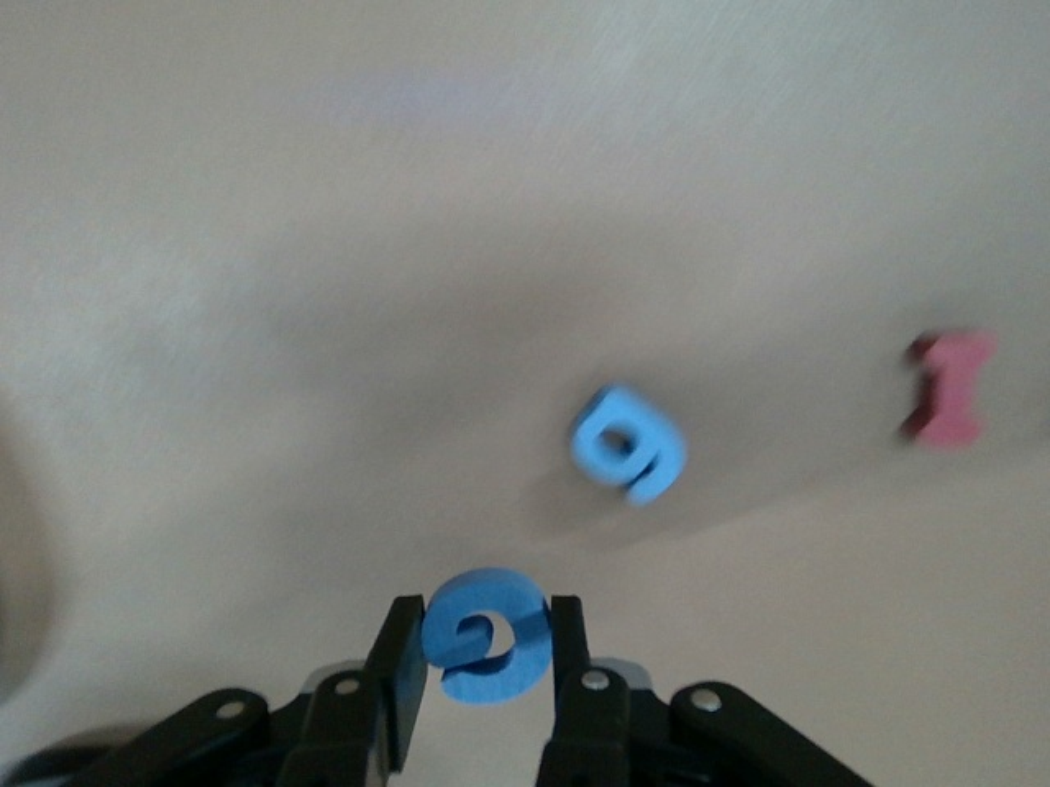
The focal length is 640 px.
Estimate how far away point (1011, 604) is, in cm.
20.2
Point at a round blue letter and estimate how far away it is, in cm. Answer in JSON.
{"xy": [486, 638], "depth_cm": 14.5}
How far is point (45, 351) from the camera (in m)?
0.191
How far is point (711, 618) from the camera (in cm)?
20.9
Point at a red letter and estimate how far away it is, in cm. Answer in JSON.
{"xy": [952, 387], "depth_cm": 17.3}
